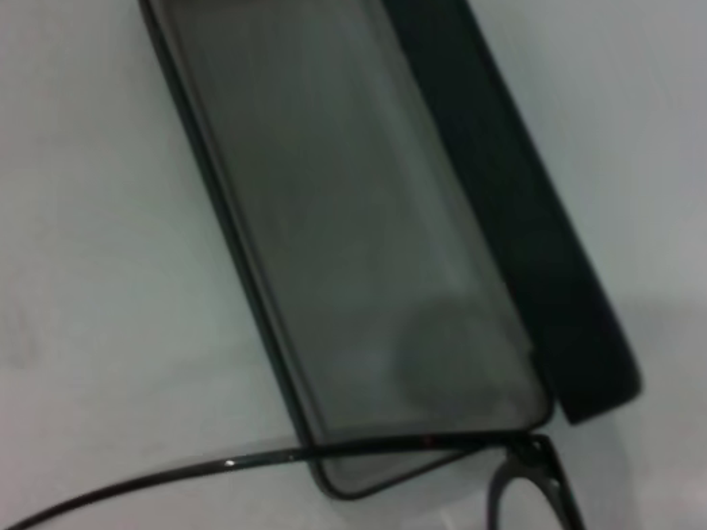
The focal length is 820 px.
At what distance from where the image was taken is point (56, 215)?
251mm

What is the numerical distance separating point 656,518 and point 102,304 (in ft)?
0.622

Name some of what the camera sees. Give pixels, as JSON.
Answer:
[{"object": "case", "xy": [360, 207]}]

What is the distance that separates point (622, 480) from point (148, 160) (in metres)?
0.186

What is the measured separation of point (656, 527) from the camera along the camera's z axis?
0.884 ft

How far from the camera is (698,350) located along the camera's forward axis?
0.290m

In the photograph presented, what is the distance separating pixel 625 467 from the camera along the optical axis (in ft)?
0.895

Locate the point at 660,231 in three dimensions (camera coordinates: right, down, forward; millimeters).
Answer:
(111, -12, 299)

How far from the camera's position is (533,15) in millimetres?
307

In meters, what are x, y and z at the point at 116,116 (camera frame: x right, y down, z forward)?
(-0.076, -0.048, 0.264)

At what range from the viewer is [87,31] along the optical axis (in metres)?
0.266

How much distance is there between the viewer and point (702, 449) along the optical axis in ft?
0.920

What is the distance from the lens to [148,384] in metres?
0.245

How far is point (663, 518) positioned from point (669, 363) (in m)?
0.052

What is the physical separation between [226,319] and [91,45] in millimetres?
100

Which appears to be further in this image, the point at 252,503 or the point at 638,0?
the point at 638,0
